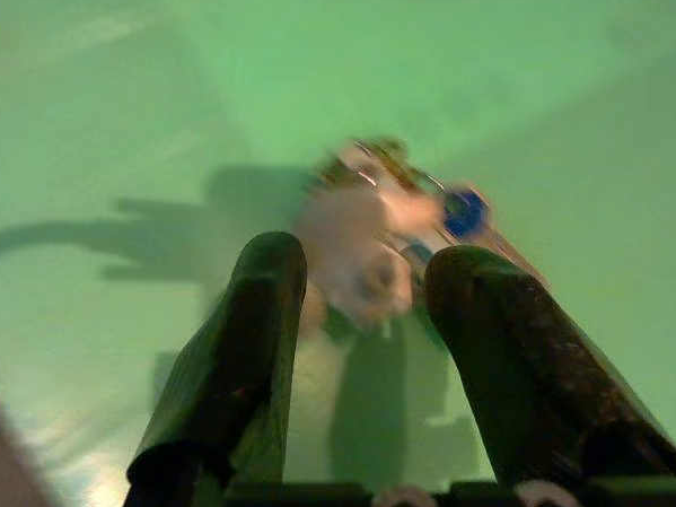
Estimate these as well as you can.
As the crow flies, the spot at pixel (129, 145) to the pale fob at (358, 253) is 0.077 metres.
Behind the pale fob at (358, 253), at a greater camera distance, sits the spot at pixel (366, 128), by 0.040 metres.
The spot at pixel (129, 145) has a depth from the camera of 0.136 metres.
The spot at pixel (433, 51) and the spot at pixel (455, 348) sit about 0.139 metres from each other.
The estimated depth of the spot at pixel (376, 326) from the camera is 0.129 metres.
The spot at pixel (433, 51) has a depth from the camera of 0.186 metres.
